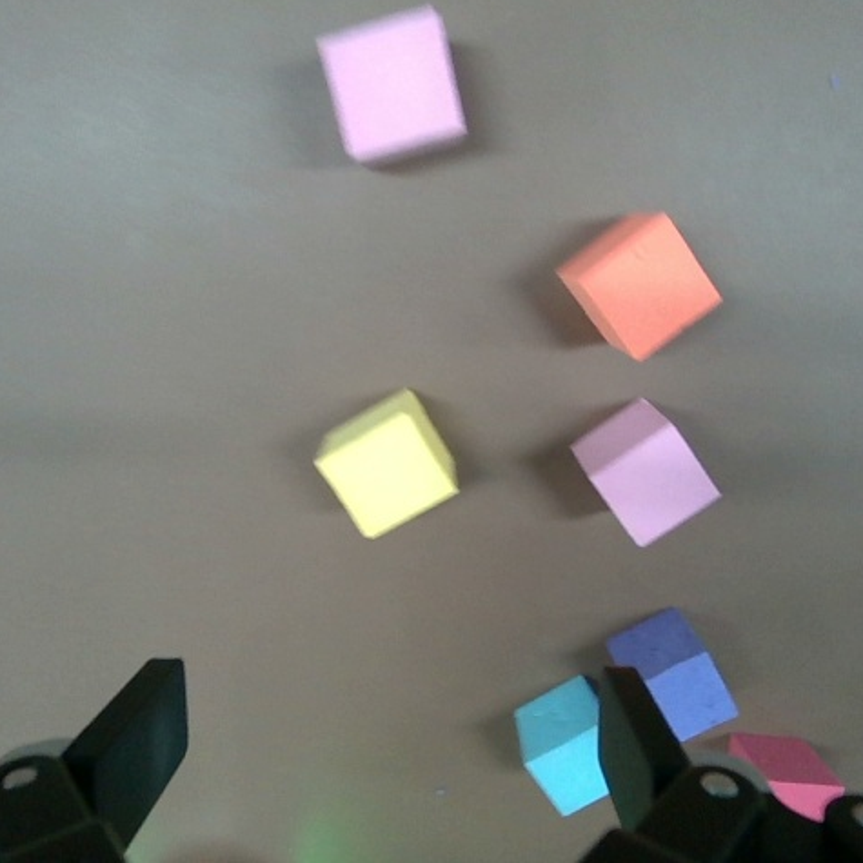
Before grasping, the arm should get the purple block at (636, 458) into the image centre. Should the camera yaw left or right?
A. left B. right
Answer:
B
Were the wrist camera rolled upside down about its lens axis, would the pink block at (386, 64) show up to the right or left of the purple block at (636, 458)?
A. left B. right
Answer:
B
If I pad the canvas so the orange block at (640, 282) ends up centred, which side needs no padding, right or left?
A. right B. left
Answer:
B
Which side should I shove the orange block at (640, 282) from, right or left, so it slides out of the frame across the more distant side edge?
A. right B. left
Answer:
A
